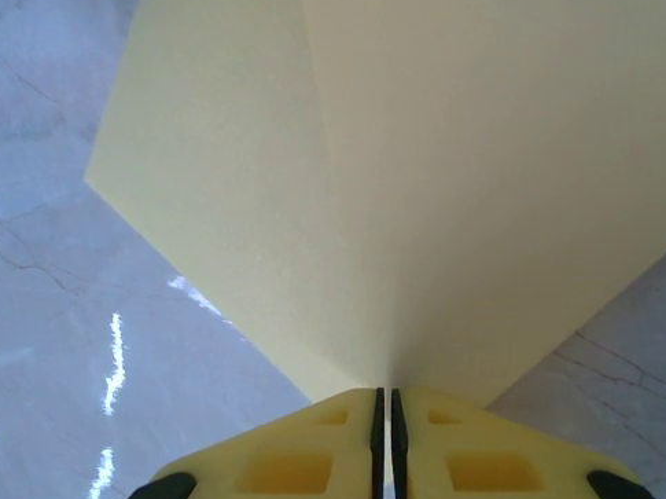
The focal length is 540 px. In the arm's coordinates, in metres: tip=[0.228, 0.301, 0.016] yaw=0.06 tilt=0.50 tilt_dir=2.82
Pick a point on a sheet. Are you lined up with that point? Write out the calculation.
Sheet: at (468, 157)
Spot straight below the gripper: (404, 395)
Error right in the picture ≈ 0.012 m
Error up in the picture ≈ 0.045 m
Picture right, in the arm's axes = (cos(yaw), sin(yaw)) = (cos(0.06), sin(0.06)) = (0.998, 0.060)
Picture up, in the arm's axes = (-sin(yaw), cos(yaw)) = (-0.060, 0.998)
Move = error right × picture right + error up × picture up = 0.012 × (0.998, 0.060) + 0.045 × (-0.060, 0.998) = (0.009, 0.046) m
Target = tip + move = (0.228, 0.301) + (0.009, 0.046) = (0.237, 0.347) m
Length of the move = √(0.009² + 0.046²) = 0.047 m
Lined up (within 0.02 m)? 0.047 ≥ 0.02, so no
